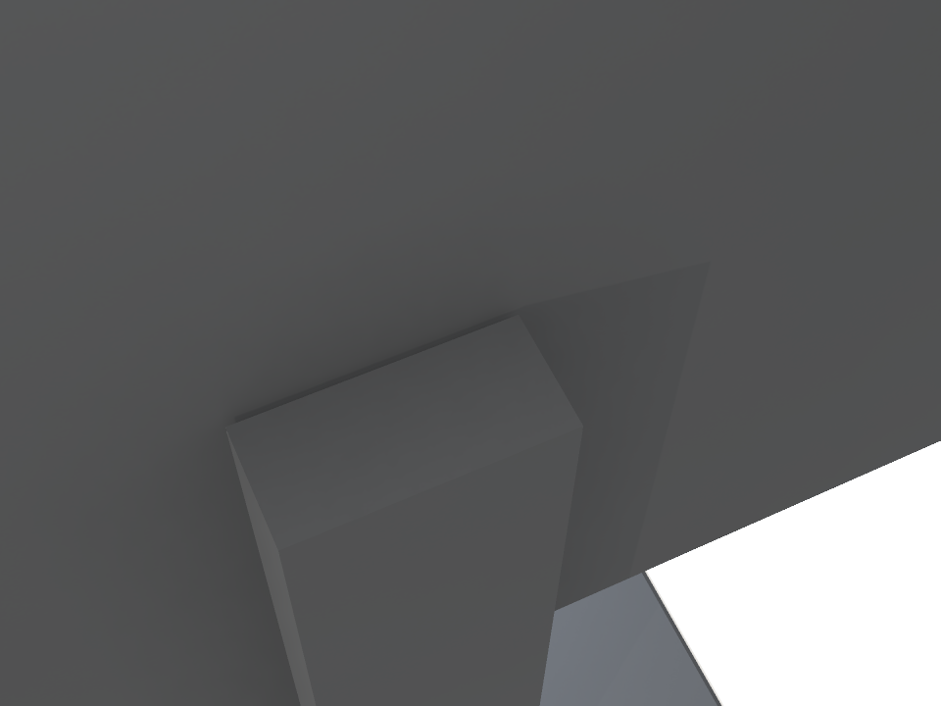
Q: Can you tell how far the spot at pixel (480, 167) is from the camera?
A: around 218 mm
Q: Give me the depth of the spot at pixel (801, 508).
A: around 546 mm
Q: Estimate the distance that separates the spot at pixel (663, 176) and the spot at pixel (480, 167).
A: around 39 mm
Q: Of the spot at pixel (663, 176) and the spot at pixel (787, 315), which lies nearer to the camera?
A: the spot at pixel (663, 176)
